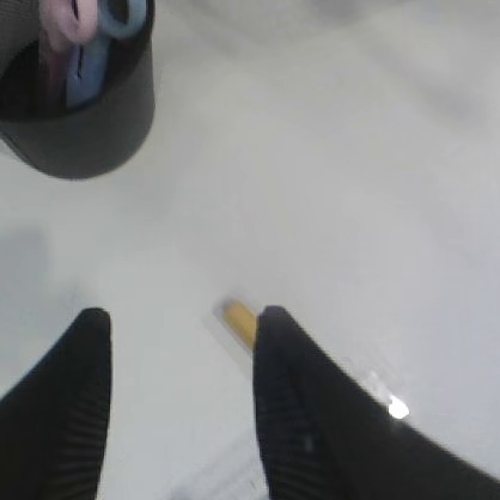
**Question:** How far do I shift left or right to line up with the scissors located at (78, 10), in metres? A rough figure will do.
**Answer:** left 0.04 m

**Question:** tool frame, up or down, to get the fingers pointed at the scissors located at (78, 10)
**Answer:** up

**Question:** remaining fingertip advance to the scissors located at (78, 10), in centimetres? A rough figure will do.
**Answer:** approximately 11 cm

